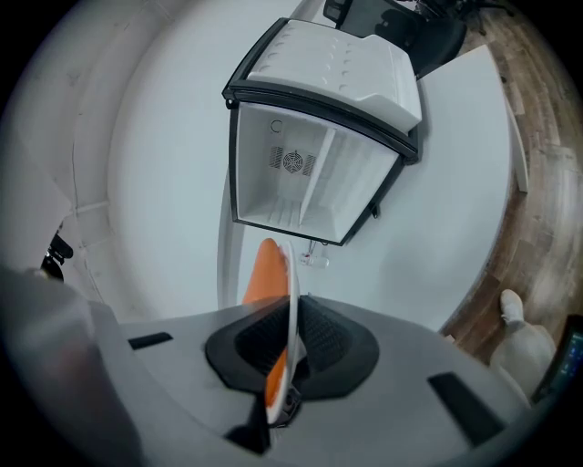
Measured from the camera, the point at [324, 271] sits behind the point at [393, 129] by 21.4 inches.
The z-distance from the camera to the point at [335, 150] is 19.0 inches.
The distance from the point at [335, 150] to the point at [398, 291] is 20.3 inches.
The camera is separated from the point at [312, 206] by 25.8 inches.
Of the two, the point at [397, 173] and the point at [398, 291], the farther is the point at [397, 173].
